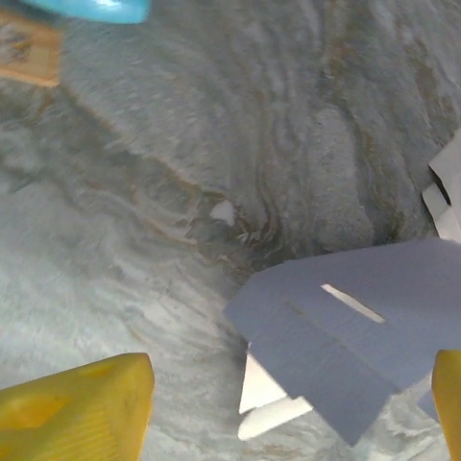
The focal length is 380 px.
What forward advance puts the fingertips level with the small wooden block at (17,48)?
14.3 cm.

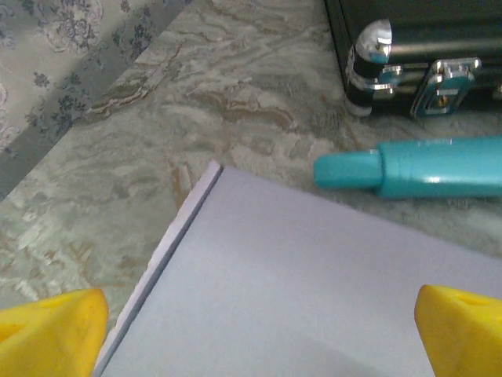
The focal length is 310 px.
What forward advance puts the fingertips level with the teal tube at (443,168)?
8.1 cm.

